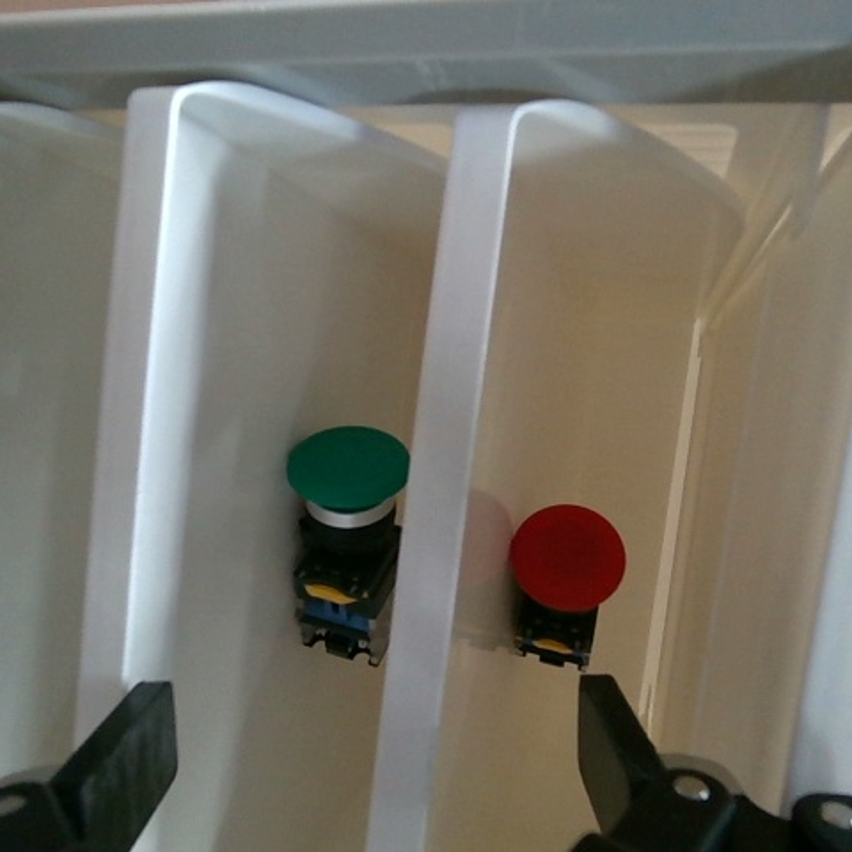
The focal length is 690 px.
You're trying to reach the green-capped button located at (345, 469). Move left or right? left
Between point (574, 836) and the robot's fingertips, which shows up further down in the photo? point (574, 836)
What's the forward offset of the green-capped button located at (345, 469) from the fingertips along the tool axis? 4.9 centimeters
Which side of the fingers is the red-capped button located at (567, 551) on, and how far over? right by 5.8 centimeters
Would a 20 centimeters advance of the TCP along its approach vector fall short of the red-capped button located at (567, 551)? no
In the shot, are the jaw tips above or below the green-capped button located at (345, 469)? below
